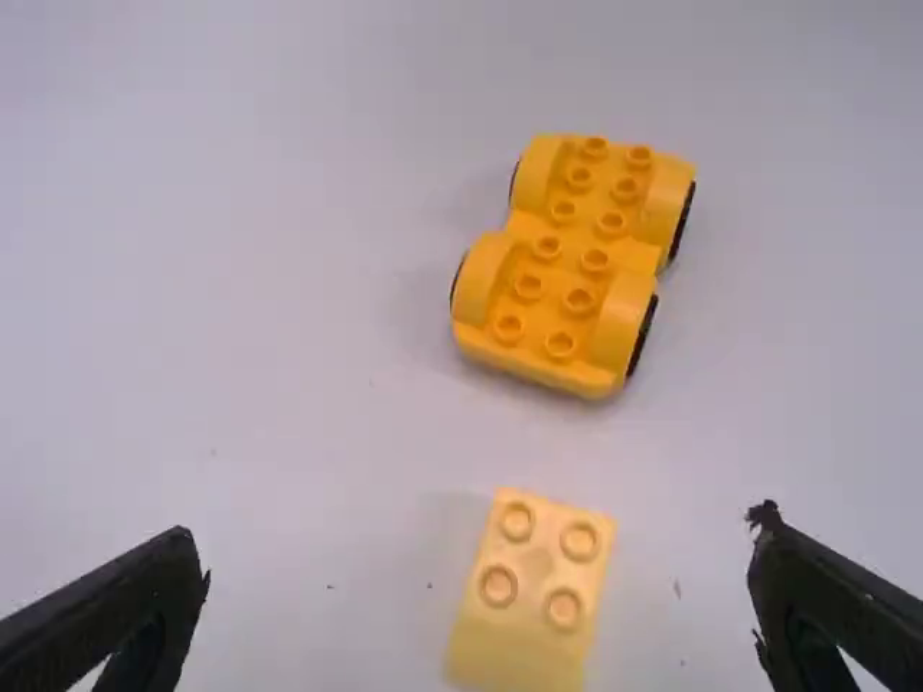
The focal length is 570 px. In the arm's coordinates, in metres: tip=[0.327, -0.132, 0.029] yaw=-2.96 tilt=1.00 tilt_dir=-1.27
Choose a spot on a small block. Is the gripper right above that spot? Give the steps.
Small block: pixel (537, 594)
Going straight down, the gripper lands at: (507, 589)
Gap right in the image ≈ 0.007 m
Gap up in the image ≈ -0.001 m
Image right, in the arm's axes = (cos(yaw), sin(yaw)) = (cos(-2.96), sin(-2.96)) = (-0.984, -0.181)
Image up, in the arm's axes = (-sin(yaw), cos(yaw)) = (0.181, -0.984)
Move = gap right × image right + gap up × image up = 0.007 × (-0.984, -0.181) + (-0.001) × (0.181, -0.984) = (-0.007, 0.000) m
Target = tip + move = (0.327, -0.132) + (-0.007, 0.000) = (0.320, -0.132) m
Distance to move = √((-0.007)² + 0.000²) = 0.007 m
Lined up (within 0.02 m)? 0.007 < 0.02, so yes
